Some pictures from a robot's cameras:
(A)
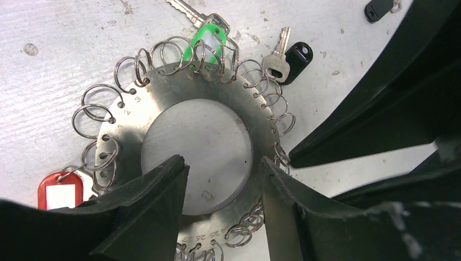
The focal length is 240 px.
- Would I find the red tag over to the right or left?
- Left
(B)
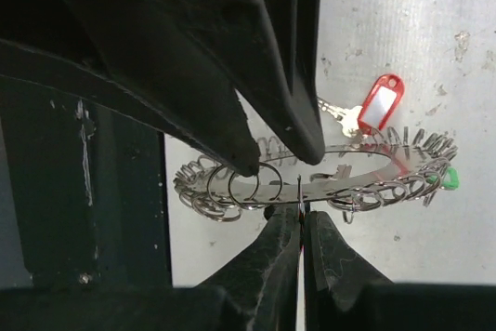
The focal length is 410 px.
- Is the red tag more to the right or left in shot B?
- Right
